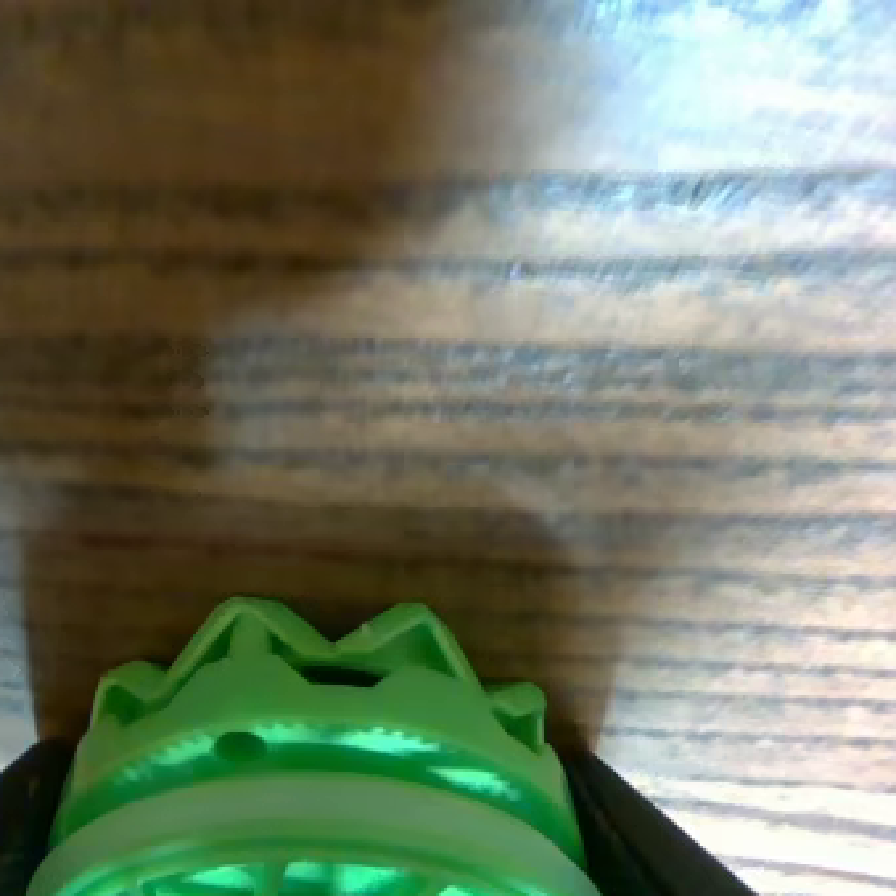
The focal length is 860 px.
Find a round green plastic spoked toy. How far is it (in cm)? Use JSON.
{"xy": [315, 804], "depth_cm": 6.8}
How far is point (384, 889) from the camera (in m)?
0.074
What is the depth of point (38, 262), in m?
0.063
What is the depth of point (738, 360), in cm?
6.7
